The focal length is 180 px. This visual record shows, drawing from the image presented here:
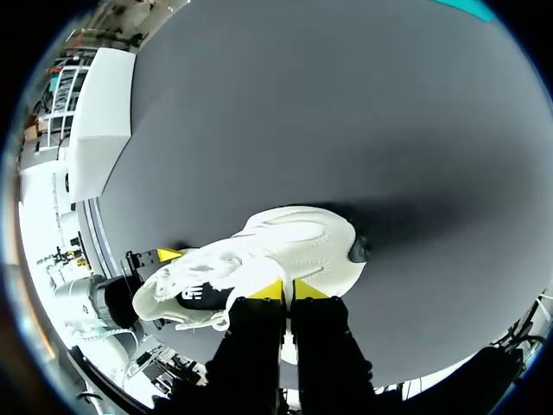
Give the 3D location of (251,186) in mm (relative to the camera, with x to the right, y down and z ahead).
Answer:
(-40, -28, 190)

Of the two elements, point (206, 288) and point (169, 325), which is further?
point (169, 325)

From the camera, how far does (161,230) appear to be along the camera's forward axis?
0.858 feet

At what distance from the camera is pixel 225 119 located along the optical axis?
0.18 metres

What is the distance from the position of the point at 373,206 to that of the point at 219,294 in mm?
201

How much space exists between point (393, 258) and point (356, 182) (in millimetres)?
87

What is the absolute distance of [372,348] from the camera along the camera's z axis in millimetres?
195

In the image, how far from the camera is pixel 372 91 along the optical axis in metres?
0.13

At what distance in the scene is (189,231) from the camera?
0.772 feet

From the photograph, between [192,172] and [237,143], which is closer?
[237,143]

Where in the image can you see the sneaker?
[259, 258]

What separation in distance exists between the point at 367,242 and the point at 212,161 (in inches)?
7.69

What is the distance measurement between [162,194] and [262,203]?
7.17 inches

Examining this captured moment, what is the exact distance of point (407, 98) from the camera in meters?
0.12

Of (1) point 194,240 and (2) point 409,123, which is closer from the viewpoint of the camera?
(2) point 409,123

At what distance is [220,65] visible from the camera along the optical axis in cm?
16.4

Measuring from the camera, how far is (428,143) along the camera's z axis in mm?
127

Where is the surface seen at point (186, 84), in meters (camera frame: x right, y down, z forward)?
(-0.151, -0.188, 0.184)
